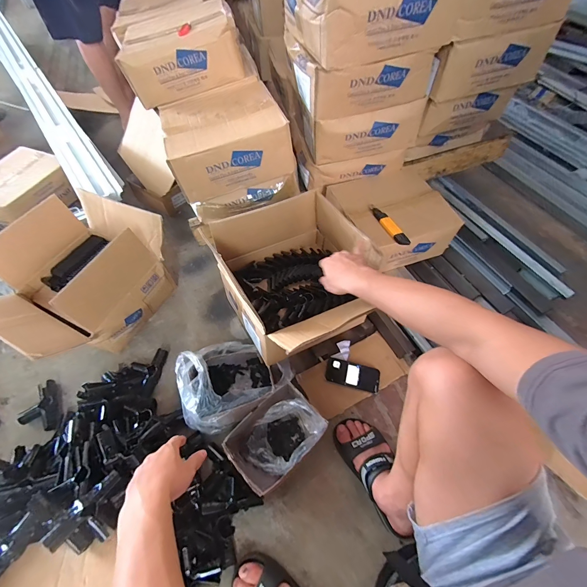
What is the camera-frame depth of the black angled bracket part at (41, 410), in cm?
79.7
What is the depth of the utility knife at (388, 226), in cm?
85.0
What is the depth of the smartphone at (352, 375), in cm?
82.8
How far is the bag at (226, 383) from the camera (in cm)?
77.7
